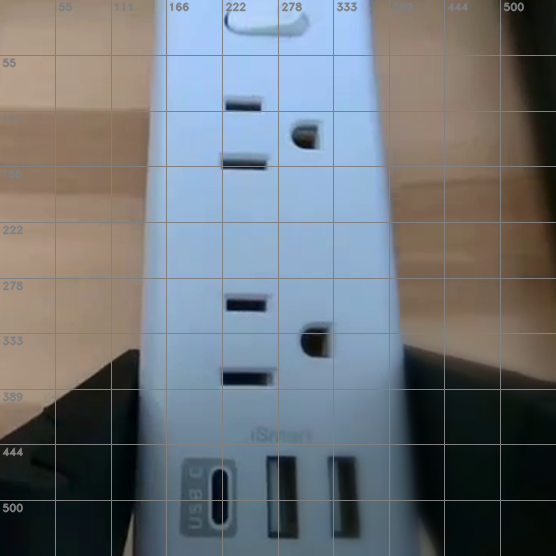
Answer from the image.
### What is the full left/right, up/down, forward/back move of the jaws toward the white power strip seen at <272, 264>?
0.1 cm to the right, then 2.8 cm up, then 1.3 cm back

